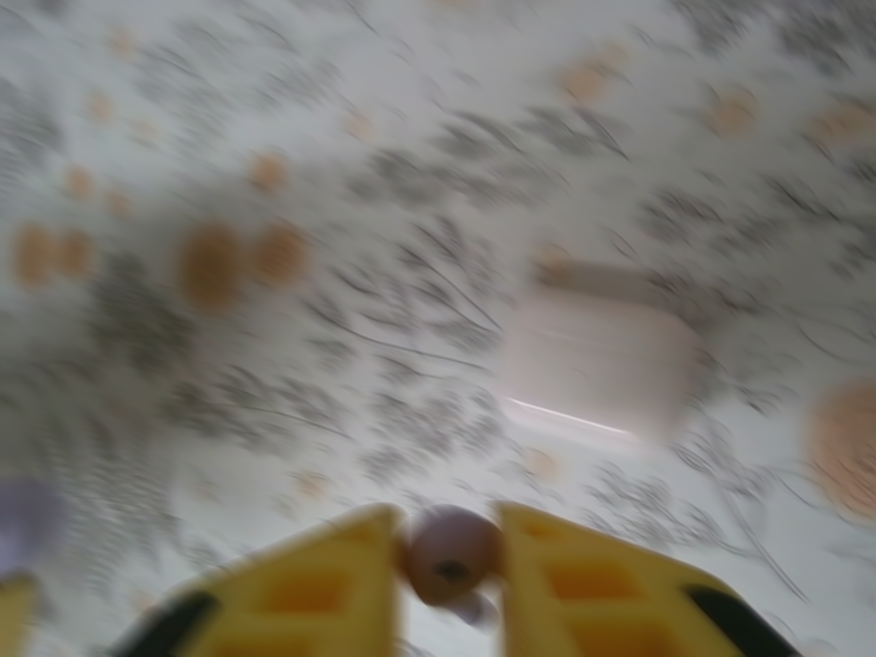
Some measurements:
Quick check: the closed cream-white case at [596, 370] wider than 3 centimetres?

Yes

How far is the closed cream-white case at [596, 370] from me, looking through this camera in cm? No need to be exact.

~15 centimetres

